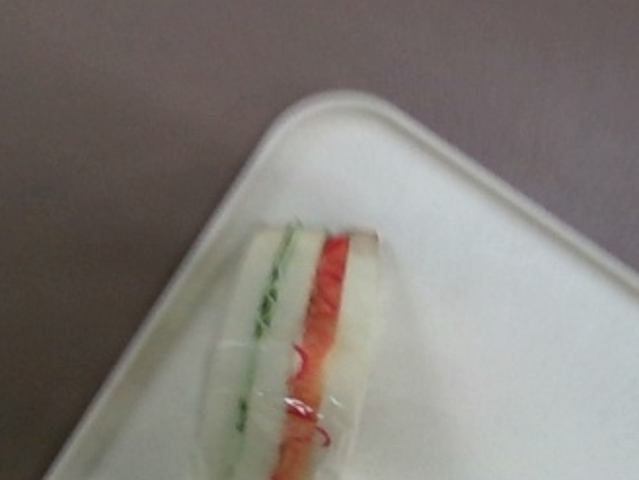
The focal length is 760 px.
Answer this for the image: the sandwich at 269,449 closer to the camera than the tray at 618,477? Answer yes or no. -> yes
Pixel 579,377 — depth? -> 28.3 centimetres
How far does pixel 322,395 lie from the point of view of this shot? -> 24.2 centimetres
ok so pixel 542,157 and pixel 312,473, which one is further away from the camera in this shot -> pixel 542,157
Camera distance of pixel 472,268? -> 28.5 centimetres
